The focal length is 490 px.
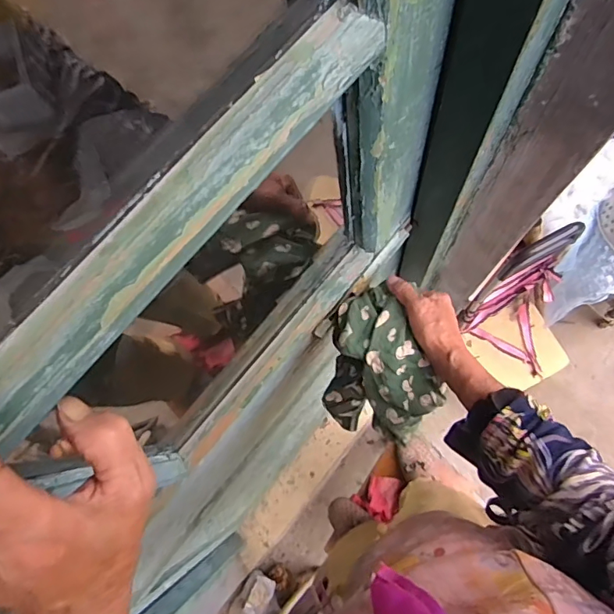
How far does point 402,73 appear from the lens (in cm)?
29.9

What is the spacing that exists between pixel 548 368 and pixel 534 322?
6.39 inches

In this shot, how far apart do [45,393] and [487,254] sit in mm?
601

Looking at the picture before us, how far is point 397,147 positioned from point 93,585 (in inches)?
13.50

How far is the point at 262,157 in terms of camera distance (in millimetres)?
234

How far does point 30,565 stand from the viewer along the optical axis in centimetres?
20.2

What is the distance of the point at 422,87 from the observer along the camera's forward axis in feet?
1.130

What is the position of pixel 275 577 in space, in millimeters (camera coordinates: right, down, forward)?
(-99, 890, 1644)

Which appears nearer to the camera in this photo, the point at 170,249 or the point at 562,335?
the point at 170,249

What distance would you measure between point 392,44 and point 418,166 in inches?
8.80

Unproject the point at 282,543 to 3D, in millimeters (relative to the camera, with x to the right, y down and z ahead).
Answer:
(-79, 806, 1701)

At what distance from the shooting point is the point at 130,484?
238 mm

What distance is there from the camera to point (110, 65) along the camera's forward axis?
7.343 ft

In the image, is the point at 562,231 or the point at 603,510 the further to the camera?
the point at 562,231

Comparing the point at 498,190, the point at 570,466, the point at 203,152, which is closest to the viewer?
the point at 203,152

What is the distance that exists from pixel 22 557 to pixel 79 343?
83 millimetres

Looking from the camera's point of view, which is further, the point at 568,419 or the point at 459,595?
the point at 568,419

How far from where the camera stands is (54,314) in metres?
0.216

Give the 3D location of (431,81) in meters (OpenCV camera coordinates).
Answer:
(0.094, -0.169, 0.356)

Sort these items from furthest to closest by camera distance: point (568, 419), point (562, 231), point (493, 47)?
point (568, 419) → point (562, 231) → point (493, 47)

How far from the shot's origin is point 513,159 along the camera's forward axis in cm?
45.7

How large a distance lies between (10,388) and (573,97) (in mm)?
400

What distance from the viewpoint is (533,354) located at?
61.86 inches
